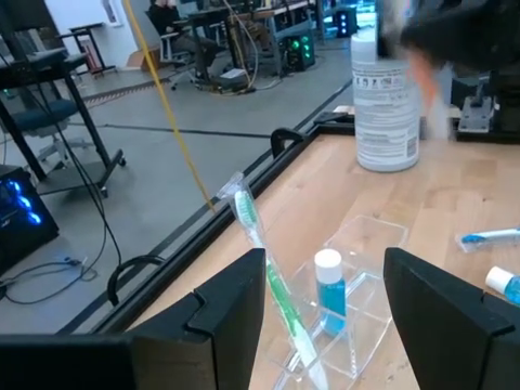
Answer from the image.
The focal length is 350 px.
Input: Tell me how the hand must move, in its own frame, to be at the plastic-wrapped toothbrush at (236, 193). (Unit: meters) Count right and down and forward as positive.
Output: (-0.053, 0.035, 0.164)
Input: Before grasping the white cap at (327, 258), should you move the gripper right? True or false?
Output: true
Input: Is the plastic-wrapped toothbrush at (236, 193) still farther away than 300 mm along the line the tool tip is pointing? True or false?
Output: false
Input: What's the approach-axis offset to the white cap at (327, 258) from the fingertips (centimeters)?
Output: 15.9
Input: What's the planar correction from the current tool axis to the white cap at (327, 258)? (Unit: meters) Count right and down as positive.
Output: (0.019, 0.090)
